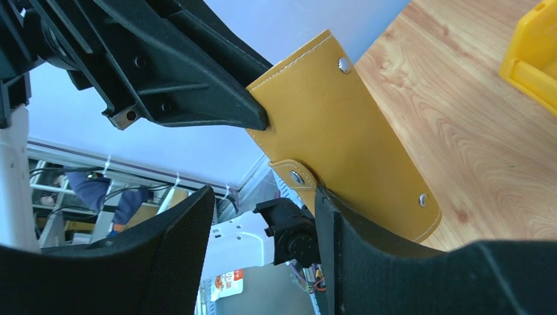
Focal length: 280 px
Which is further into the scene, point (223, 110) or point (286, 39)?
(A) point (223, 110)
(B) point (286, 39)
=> B
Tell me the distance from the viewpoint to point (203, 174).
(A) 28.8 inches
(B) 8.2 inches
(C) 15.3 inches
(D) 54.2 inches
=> A
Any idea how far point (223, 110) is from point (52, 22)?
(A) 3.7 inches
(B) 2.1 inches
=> A
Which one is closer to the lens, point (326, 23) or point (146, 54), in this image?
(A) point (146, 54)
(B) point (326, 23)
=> A
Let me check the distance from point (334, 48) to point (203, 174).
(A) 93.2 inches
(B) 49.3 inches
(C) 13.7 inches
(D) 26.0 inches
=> D
